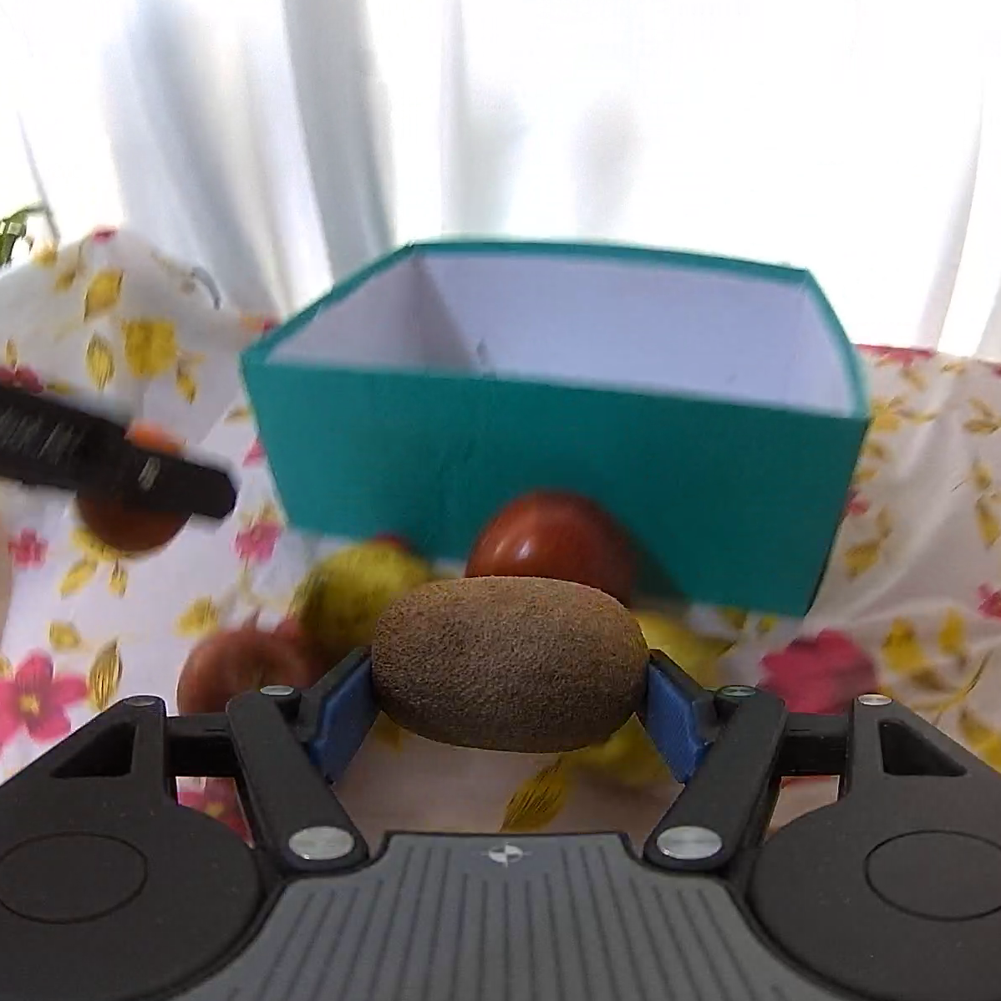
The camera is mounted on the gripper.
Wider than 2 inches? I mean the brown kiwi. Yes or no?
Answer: No.
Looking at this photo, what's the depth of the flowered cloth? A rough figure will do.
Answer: The flowered cloth sits about 12 inches away.
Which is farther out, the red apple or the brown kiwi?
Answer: The red apple is further.
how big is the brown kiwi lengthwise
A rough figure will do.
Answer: I'd put the brown kiwi at 2 inches.
